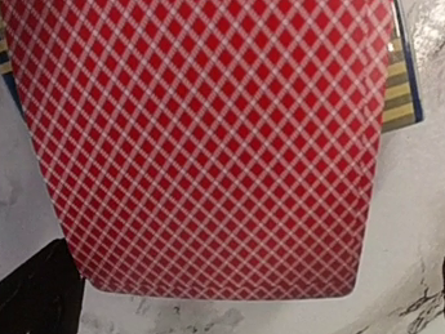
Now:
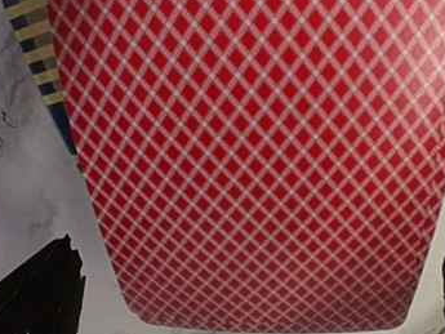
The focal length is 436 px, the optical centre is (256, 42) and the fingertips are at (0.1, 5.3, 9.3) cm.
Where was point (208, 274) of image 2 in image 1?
[163, 244]
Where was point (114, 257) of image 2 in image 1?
[73, 228]
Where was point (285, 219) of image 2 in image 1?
[231, 186]
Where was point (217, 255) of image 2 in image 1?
[169, 224]
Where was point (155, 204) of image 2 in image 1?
[108, 173]
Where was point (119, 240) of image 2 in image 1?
[77, 211]
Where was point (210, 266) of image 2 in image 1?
[164, 235]
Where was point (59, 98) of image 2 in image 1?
[14, 68]
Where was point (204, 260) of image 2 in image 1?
[157, 230]
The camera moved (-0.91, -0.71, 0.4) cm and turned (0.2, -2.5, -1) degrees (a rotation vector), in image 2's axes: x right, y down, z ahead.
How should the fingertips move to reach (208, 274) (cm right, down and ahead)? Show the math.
In image 1: (163, 244)
Lens distortion: too large to triangulate
Depth by eye ~ 7.9 cm
Right of the camera ~ -1.0 cm
Down from the camera ~ 4.7 cm
From the fingertips = (right, down, depth) - fingertips = (-1.0, 4.7, 7.9) - (0.1, 5.3, 9.3) = (-1.1, -0.6, -1.4) cm
Is that point where the fingertips would close? maybe
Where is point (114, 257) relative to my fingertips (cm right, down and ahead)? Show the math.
In image 1: (73, 228)
Lens distortion: too large to triangulate
Depth by eye ~ 7.9 cm
Right of the camera ~ -2.9 cm
Down from the camera ~ 4.4 cm
From the fingertips = (right, down, depth) - fingertips = (-2.9, 4.4, 7.9) - (0.1, 5.3, 9.3) = (-3.0, -0.9, -1.4) cm
Is that point where the fingertips would close? maybe
